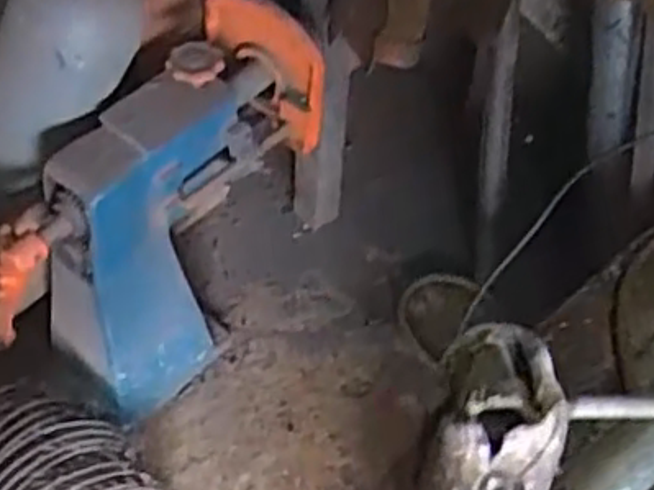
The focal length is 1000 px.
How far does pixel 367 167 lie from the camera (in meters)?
1.896

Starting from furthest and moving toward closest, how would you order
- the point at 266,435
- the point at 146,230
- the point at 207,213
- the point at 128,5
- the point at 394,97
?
the point at 394,97, the point at 207,213, the point at 266,435, the point at 146,230, the point at 128,5

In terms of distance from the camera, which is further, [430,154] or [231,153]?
[430,154]

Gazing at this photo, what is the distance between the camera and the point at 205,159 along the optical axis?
4.111ft

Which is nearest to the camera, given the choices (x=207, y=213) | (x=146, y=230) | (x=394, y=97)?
(x=146, y=230)

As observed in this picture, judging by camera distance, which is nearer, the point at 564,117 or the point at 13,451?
the point at 13,451

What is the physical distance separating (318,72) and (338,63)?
0.198 ft

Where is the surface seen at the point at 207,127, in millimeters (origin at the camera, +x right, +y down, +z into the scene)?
(-150, -148, 1235)

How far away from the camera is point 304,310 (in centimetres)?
152.9

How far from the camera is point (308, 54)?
1.268 meters

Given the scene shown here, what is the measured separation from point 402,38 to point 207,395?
582mm

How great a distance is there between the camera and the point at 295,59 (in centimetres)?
128.2

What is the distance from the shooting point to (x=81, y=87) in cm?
112.5

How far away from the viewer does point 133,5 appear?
1.092 metres

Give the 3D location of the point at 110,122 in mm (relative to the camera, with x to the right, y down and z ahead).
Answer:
(-255, -145, 1155)

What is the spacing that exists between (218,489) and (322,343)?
0.923 feet

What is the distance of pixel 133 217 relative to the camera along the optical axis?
1.179 meters

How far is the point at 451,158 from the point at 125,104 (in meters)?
0.861

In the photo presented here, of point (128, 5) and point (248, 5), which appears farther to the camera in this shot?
point (248, 5)

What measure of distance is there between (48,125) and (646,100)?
2.616 feet

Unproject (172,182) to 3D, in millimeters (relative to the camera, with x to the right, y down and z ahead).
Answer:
(-188, -76, 1203)

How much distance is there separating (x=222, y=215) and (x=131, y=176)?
1.645 ft

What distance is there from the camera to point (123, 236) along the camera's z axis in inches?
46.37
